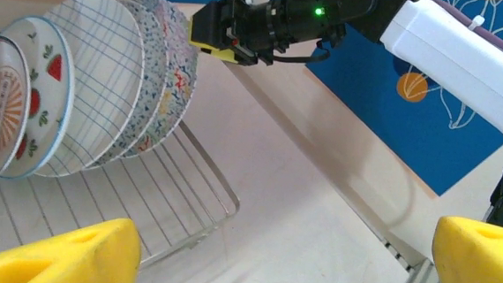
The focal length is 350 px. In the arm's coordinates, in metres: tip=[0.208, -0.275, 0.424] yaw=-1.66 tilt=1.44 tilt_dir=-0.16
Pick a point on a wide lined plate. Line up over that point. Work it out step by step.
Wide lined plate: pixel (95, 85)
Where the gripper would land: below the picture
Offset right in the picture ~ -0.151 m
Offset up in the picture ~ 0.330 m
Picture right, in the arm's axes = (cos(yaw), sin(yaw)) = (cos(-1.66), sin(-1.66)) = (-0.089, -0.996)
Picture up, in the arm's axes = (-sin(yaw), cos(yaw)) = (0.996, -0.089)
Move = offset right * picture right + offset up * picture up = -0.151 * (-0.089, -0.996) + 0.330 * (0.996, -0.089) = (0.342, 0.121) m
Goal = tip + move = (0.208, -0.275) + (0.342, 0.121) = (0.550, -0.154) m
Distance to move = sqrt(0.342**2 + 0.121**2) = 0.363 m
Lined up already (within 0.02 m)? 0.363 >= 0.02, so no
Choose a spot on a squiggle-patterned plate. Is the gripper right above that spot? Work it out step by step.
Squiggle-patterned plate: pixel (181, 85)
Where the gripper would land: below the picture
Offset right in the picture ~ -0.051 m
Offset up in the picture ~ 0.342 m
Picture right, in the arm's axes = (cos(yaw), sin(yaw)) = (cos(-1.66), sin(-1.66)) = (-0.089, -0.996)
Picture up, in the arm's axes = (-sin(yaw), cos(yaw)) = (0.996, -0.089)
Move = offset right * picture right + offset up * picture up = -0.051 * (-0.089, -0.996) + 0.342 * (0.996, -0.089) = (0.345, 0.020) m
Goal = tip + move = (0.208, -0.275) + (0.345, 0.020) = (0.553, -0.255) m
Distance to move = sqrt(0.345**2 + 0.020**2) = 0.346 m
Lined up (within 0.02 m)? 0.346 >= 0.02, so no
